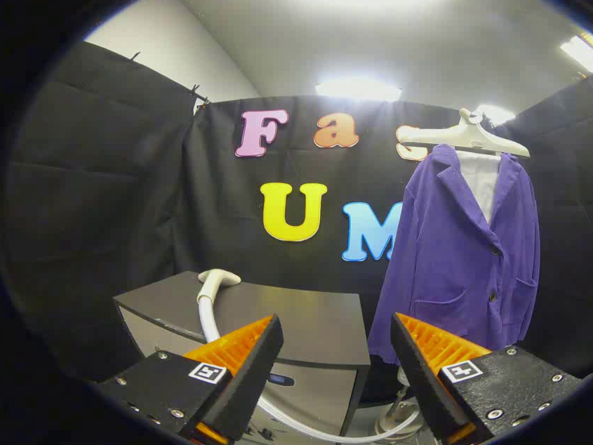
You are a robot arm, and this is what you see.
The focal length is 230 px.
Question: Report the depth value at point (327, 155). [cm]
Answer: Roughly 107.5 centimeters.

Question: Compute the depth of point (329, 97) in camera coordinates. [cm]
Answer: Around 110.9 centimeters.

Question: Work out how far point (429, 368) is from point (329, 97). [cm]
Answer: They're about 136.6 centimeters apart.

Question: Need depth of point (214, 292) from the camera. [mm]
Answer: Point (214, 292) sits about 430 millimeters away.

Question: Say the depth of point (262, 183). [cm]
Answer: It's 112.2 centimeters away.

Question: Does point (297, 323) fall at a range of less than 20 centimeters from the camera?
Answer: no

